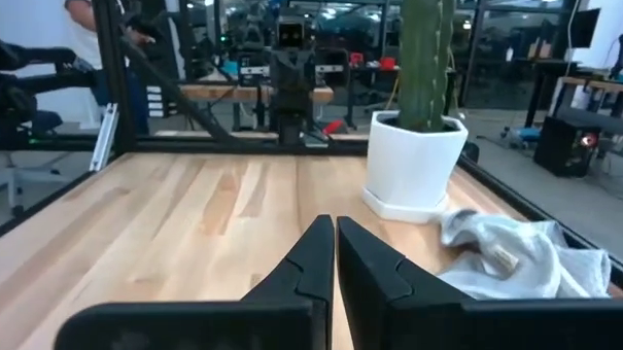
**Question:** What distance is the surface at [567, 167] from the camera at, in meters? No need to be exact.
**Answer:** 3.1

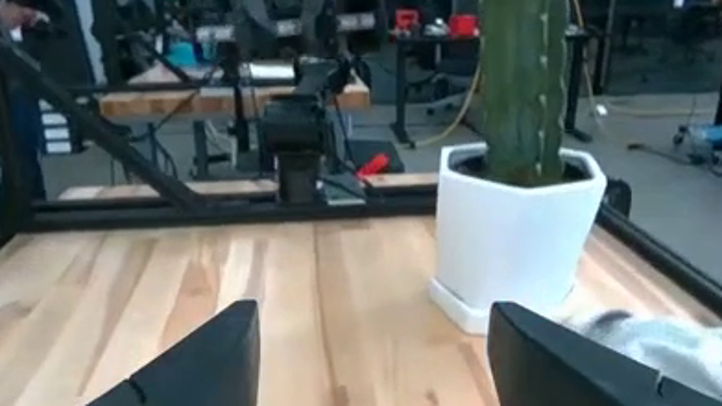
**Question:** What distance is the surface at [647, 174] from the camera at, in meters? No need to be exact.
**Answer:** 3.8

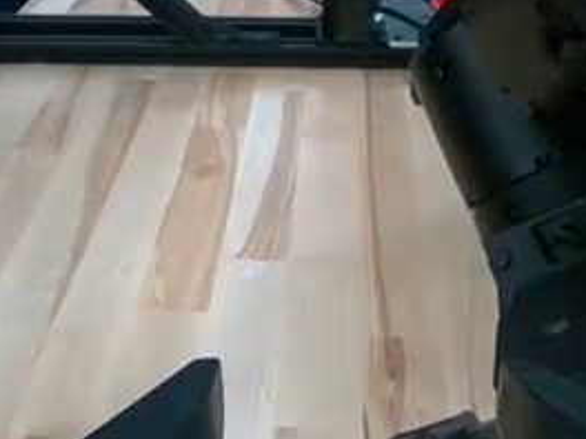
**Question:** What distance is the surface at [100, 65] from the camera at, in meters? No need to be exact.
**Answer:** 0.7

